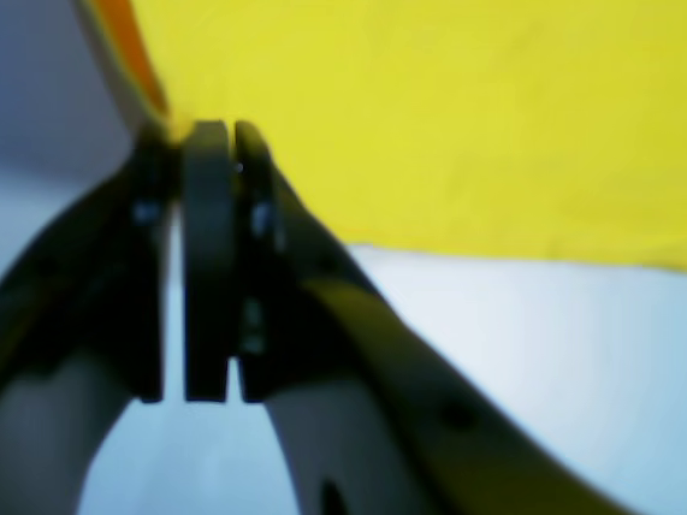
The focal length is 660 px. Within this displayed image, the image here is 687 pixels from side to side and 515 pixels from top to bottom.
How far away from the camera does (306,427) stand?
8.9 cm

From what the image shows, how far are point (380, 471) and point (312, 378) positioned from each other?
0.062 ft

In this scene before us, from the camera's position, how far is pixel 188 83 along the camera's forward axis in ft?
0.631

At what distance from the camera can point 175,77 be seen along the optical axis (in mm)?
192

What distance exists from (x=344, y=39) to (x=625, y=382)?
182 millimetres

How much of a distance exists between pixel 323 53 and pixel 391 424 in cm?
15.8

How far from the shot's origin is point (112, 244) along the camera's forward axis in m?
0.086

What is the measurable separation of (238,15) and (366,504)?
15.9 centimetres

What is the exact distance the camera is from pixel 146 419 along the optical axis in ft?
0.716

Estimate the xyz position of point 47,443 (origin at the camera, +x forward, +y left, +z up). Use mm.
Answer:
(73, 35, -22)

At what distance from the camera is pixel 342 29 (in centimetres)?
20.4

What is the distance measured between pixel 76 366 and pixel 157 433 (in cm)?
15.2

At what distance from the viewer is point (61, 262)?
8.0cm

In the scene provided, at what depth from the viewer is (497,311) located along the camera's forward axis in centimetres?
27.1

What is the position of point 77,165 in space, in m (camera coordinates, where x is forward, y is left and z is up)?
(0.190, 0.082, 0.028)

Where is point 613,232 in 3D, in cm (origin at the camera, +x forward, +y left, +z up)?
(26.9, -9.5, 1.0)

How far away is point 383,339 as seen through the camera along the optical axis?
76 mm
